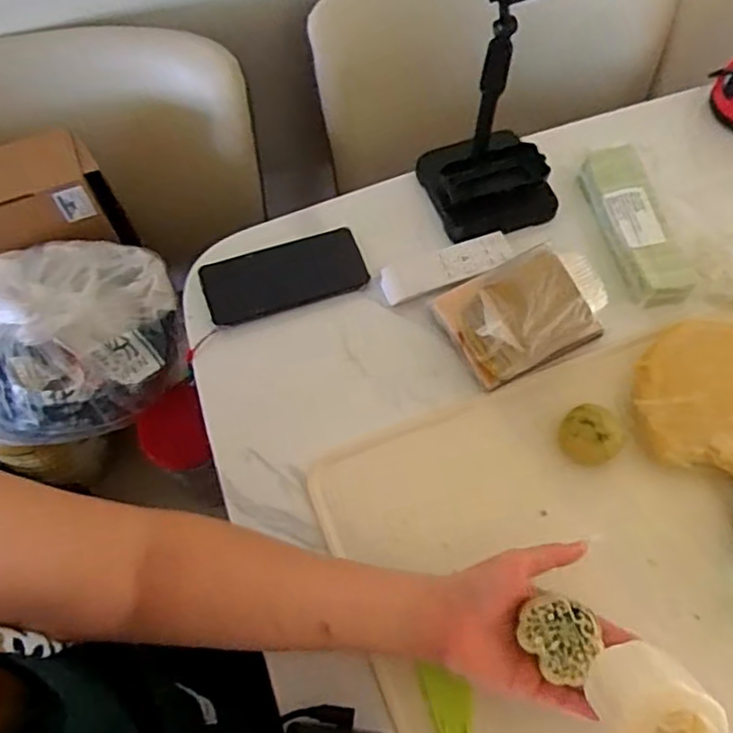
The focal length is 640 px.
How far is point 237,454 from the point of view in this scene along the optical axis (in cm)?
56.3

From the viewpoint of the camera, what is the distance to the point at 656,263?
0.619 meters

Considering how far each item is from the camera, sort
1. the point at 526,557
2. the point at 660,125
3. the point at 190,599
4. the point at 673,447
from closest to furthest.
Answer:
the point at 190,599, the point at 526,557, the point at 673,447, the point at 660,125

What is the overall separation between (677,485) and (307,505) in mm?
318

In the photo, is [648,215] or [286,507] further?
[648,215]

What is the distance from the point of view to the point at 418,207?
2.250ft

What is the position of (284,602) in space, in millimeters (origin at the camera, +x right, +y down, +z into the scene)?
(-55, 158, 429)

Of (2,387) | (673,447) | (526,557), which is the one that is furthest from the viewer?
(2,387)

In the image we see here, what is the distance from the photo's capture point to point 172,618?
1.381 ft

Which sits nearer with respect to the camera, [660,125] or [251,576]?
[251,576]

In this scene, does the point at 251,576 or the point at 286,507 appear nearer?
the point at 251,576

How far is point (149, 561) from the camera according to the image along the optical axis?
41.7cm

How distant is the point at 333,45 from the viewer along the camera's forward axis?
2.376 feet

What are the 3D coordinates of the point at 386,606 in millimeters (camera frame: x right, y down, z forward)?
(14, 164, 435)

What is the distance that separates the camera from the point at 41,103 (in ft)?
2.330

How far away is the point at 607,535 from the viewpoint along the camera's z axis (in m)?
0.547

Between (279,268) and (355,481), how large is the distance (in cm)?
23.0

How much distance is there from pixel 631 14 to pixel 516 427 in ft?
1.787

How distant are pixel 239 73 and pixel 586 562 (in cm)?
59.5

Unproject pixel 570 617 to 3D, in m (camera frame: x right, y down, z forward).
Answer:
(0.141, 0.174, 0.441)

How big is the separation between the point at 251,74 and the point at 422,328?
0.383 metres

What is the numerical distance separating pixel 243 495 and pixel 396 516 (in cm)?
13.3

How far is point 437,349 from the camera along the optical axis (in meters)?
0.610
